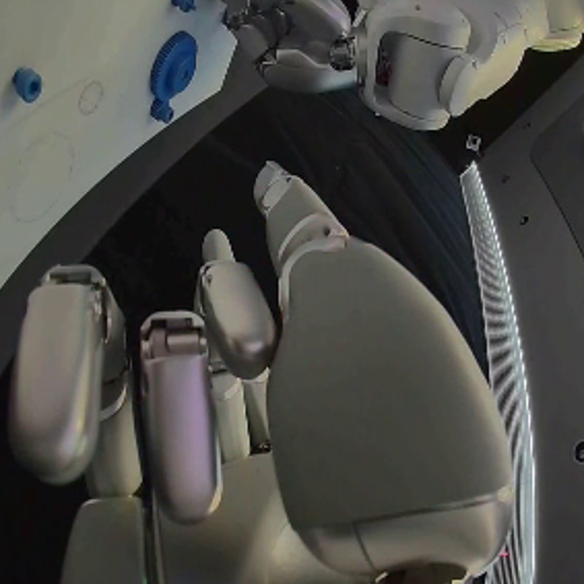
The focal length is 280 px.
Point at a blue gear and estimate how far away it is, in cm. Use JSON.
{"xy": [176, 62], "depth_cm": 22.0}
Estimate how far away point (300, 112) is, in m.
1.171
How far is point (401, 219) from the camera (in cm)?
133.1
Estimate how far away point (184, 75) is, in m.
0.242
